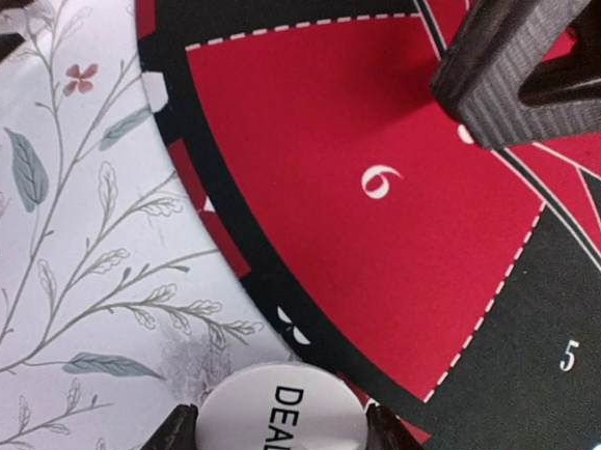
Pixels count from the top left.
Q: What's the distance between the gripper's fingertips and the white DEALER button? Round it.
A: 0.01 m
